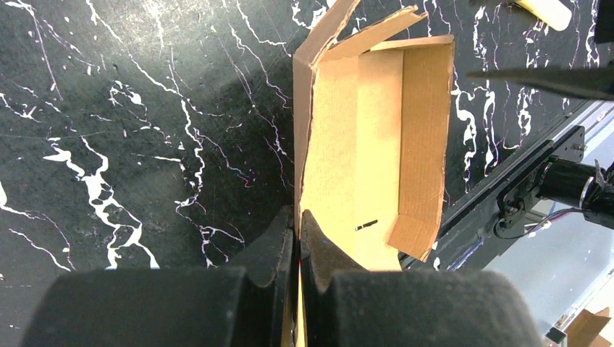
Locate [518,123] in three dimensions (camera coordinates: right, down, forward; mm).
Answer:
(289, -71, 411)

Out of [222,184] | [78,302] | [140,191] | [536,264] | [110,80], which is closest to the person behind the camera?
[78,302]

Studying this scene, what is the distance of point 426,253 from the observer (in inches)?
12.40

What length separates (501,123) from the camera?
1.289 ft

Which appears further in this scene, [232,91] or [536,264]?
[536,264]

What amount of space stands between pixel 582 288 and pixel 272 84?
0.904 metres

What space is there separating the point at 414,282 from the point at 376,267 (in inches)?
13.40

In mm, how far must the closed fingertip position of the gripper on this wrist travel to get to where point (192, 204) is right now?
121

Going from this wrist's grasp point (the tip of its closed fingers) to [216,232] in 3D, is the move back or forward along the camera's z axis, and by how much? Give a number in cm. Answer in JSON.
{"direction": "forward", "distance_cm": 10.5}

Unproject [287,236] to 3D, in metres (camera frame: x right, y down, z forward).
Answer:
(-0.005, 0.020, 0.104)

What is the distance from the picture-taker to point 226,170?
0.244 meters

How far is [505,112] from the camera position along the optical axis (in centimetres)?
39.0

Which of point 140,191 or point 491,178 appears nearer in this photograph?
point 140,191

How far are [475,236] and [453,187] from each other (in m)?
0.113

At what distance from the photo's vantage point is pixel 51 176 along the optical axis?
0.629 feet

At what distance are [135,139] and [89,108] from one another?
3.1 centimetres

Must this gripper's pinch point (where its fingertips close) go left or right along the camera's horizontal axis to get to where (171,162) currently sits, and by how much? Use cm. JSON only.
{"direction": "left", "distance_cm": 9.0}

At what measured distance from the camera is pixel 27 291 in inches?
8.04

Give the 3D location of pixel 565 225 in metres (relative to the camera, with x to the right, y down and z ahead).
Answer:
(0.493, 0.093, 0.577)

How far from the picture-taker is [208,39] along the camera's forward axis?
211 millimetres

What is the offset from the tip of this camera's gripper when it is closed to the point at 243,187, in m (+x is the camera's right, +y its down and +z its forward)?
(-0.044, -0.009, 0.105)

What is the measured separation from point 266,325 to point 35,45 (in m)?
0.208

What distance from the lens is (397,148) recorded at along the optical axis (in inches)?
12.47

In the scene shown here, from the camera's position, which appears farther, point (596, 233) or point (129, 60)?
point (596, 233)

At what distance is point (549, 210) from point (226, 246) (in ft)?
1.780

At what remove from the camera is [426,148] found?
0.979ft

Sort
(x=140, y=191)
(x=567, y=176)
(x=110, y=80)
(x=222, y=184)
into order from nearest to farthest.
1. (x=110, y=80)
2. (x=140, y=191)
3. (x=222, y=184)
4. (x=567, y=176)
